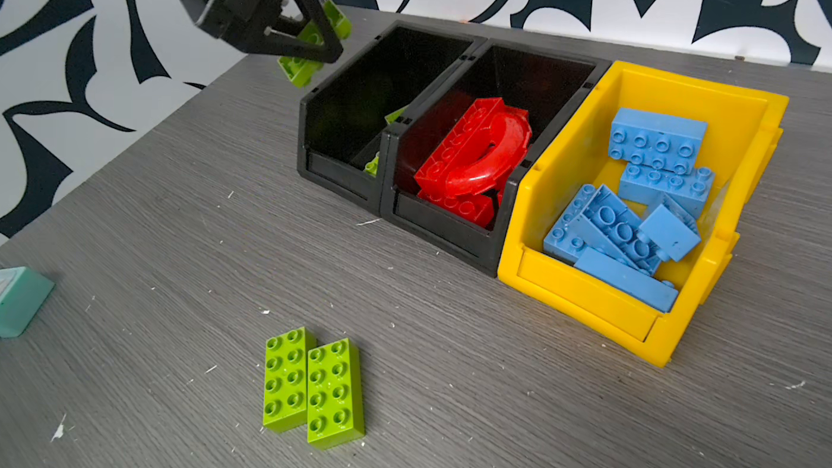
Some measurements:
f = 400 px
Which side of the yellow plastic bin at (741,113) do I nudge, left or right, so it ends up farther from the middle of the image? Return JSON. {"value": "left"}
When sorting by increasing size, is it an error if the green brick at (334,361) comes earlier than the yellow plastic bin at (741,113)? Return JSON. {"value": "no"}
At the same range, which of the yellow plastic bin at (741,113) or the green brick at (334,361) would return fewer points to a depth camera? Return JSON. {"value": "the green brick"}
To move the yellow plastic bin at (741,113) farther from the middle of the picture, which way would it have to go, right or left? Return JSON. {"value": "right"}
